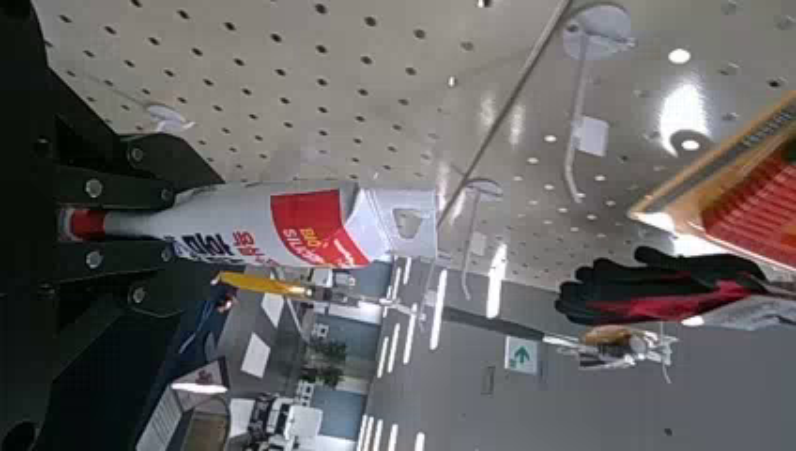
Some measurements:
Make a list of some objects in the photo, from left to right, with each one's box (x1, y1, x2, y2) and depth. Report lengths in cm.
yellow handled tool: [218, 271, 308, 299], 47.0 cm
green potted plant: [300, 365, 344, 389], 581.3 cm
green potted plant: [310, 338, 347, 363], 597.4 cm
metal pegboard hook: [460, 179, 503, 301], 37.1 cm
black red work glove: [556, 246, 766, 325], 32.8 cm
metal pegboard hook: [563, 4, 636, 203], 21.2 cm
orange packaged item: [629, 92, 796, 271], 18.2 cm

